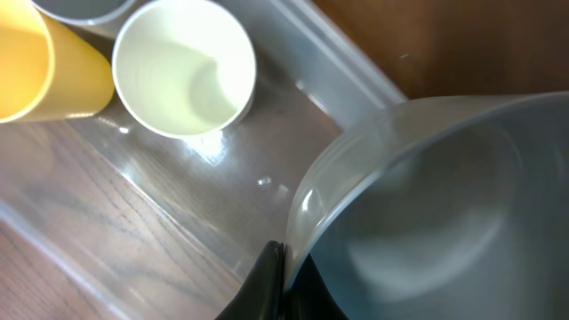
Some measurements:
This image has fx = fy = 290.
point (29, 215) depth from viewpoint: 10 inches
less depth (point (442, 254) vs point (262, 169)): Point (442, 254)
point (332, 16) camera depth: 9 inches
